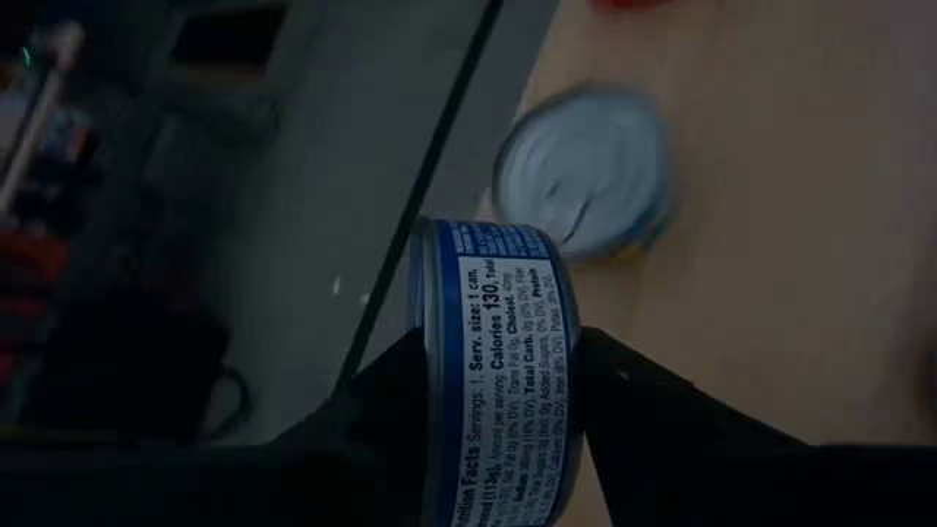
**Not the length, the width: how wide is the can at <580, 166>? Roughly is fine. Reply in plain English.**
The true width of the can at <580, 166> is 0.08 m.

